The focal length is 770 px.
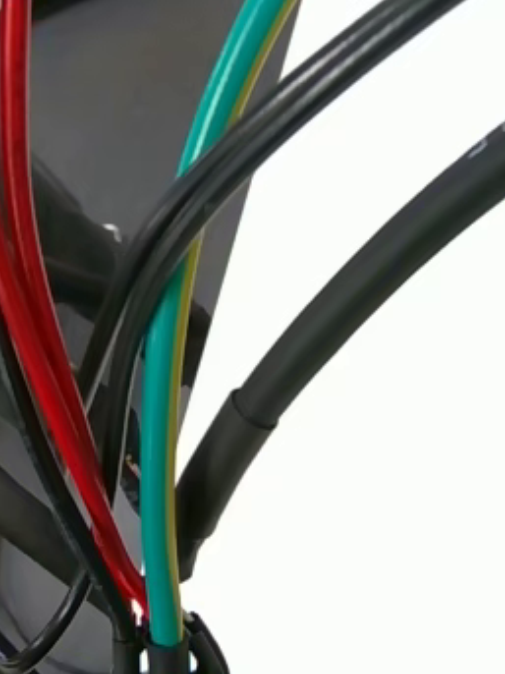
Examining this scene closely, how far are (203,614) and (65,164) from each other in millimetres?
2059

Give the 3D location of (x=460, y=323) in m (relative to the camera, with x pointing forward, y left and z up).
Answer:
(0.497, -0.129, 0.007)

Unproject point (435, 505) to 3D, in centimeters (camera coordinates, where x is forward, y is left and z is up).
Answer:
(43.3, -10.2, -9.5)

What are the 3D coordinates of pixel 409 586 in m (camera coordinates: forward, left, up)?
(0.411, -0.085, -0.135)

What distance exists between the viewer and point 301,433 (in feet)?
1.643

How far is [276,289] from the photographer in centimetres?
58.6

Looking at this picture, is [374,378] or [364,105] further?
[364,105]

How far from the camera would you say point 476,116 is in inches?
23.35

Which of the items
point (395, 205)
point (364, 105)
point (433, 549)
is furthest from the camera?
point (364, 105)

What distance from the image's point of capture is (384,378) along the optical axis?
49.8cm

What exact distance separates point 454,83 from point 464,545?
372 millimetres

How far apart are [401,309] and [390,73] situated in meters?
0.244

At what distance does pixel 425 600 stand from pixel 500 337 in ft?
0.546

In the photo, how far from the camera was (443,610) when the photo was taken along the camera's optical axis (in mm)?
396

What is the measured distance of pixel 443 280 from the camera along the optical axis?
523mm

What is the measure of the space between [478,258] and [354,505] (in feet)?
0.602

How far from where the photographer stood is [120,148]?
7.269 feet

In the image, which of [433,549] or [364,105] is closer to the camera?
[433,549]

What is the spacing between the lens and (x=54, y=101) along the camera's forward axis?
2.586 m

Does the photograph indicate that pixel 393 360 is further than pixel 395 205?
No

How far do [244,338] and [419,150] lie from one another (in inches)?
7.53

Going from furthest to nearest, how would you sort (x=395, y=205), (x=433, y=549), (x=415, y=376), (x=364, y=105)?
1. (x=364, y=105)
2. (x=395, y=205)
3. (x=415, y=376)
4. (x=433, y=549)

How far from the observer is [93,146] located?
7.560ft
